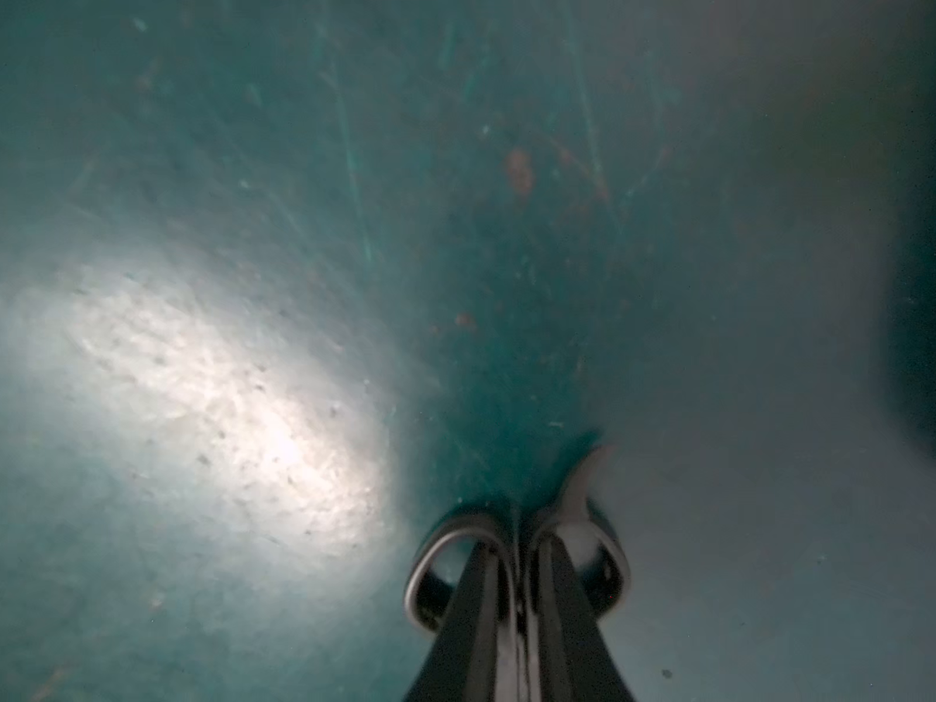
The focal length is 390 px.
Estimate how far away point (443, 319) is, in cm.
8.2
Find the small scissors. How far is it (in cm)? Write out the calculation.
Location: (519, 647)
Endpoints: (410, 577), (629, 574)
Size in the image = √((629 − 410)² + (577 − 574)²) = 219 px
True size ≈ 5.2 cm
Depth = focal length × true size / size in the image = 390 × 5.2 / 219 = 9.3 cm
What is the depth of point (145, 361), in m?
0.078
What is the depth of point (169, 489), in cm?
8.5
